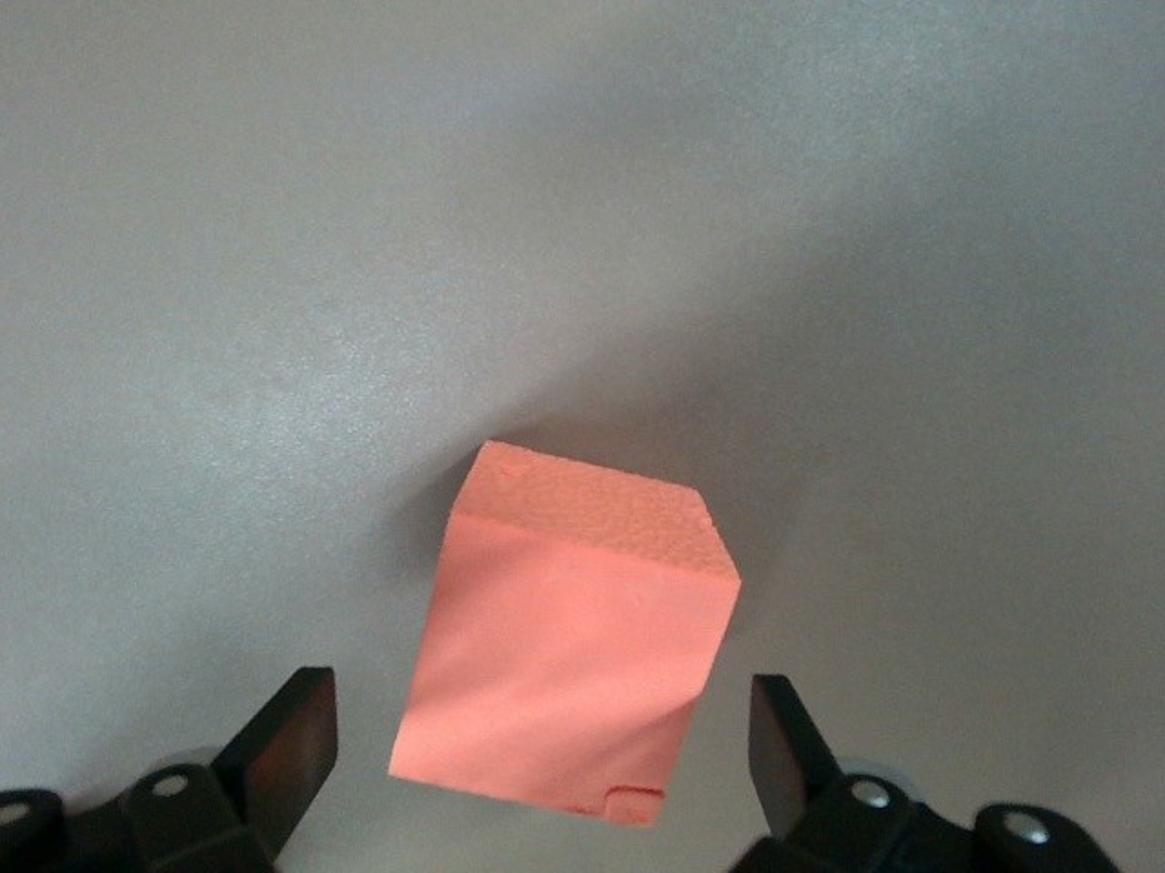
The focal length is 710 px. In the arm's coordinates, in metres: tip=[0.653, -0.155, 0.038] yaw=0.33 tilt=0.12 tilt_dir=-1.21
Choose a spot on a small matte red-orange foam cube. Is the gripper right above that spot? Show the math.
Small matte red-orange foam cube: at (588, 582)
Where the gripper would land: (543, 711)
Gap right in the image ≈ 0.011 m
Gap up in the image ≈ 0.039 m
Image right, in the arm's axes = (cos(yaw), sin(yaw)) = (cos(0.33), sin(0.33)) = (0.946, 0.324)
Image up, in the arm's axes = (-sin(yaw), cos(yaw)) = (-0.324, 0.946)
Move = gap right × image right + gap up × image up = 0.011 × (0.946, 0.324) + 0.039 × (-0.324, 0.946) = (-0.002, 0.040) m
New position = tip + move = (0.653, -0.155) + (-0.002, 0.040) = (0.651, -0.115) m
Length of the move = √((-0.002)² + 0.040²) = 0.040 m
Lined up (within 0.02 m)? 0.040 ≥ 0.02, so no
